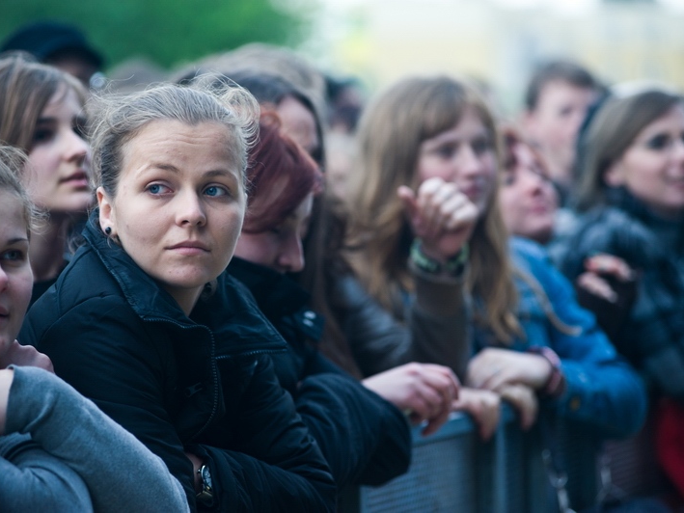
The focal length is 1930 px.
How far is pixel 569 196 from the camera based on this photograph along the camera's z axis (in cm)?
1353

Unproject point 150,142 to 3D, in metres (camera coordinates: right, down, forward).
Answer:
(-0.43, -0.25, 4.30)

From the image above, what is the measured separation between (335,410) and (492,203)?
3193mm

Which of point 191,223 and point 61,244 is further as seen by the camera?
point 61,244

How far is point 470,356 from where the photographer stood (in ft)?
24.2

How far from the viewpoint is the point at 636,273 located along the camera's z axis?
8.99 m

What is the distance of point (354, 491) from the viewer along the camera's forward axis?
233 inches

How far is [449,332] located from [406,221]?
49.9 inches

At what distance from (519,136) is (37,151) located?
4.41 m

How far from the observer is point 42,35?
10.2m

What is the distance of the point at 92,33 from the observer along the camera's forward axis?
51550 mm

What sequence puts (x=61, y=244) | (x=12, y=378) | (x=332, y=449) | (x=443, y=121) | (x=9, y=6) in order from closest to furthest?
(x=12, y=378) < (x=332, y=449) < (x=61, y=244) < (x=443, y=121) < (x=9, y=6)

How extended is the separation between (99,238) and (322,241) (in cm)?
282

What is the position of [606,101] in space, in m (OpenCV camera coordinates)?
(1.47, -0.86, 10.78)

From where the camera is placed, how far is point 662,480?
376 inches

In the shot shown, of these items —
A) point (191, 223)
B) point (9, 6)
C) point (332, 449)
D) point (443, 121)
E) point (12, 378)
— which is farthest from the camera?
point (9, 6)

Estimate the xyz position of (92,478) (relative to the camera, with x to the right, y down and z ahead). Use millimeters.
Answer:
(-471, 420, 3641)

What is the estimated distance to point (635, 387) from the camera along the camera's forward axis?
26.9 ft

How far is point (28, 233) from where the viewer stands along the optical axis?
4.22 metres

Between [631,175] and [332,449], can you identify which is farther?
[631,175]

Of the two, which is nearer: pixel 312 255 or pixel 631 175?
pixel 312 255

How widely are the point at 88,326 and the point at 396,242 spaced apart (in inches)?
157

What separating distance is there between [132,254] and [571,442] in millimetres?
4239
